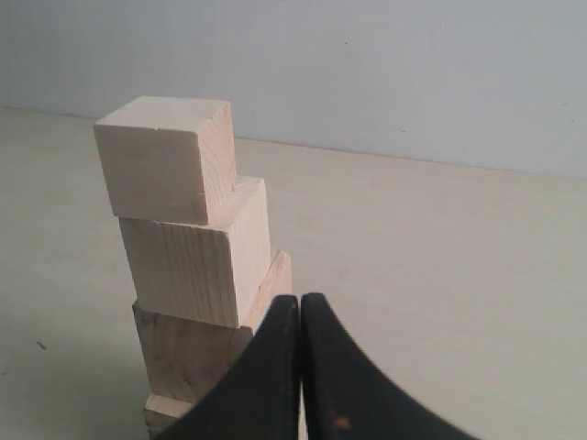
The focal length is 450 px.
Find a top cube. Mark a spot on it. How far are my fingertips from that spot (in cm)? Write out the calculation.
Where the fingertips would meet: pixel (297, 329), depth ≈ 12.0 cm
Top cube: pixel (166, 148), depth ≈ 16.1 cm
Forward = object depth - fingertip depth = 16.1 - 12.0 = 4.1 cm
Right of the fingertips ≈ -4.6 cm
Down from the fingertips ≈ -5.3 cm
Straight-line distance = sqrt(forward^2 + right^2 + down^2) = sqrt(4.1^2 + (-4.6)^2 + (-5.3)^2) = 8.1 cm
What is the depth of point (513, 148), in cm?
61.5
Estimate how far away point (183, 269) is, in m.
0.186
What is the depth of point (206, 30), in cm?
68.2
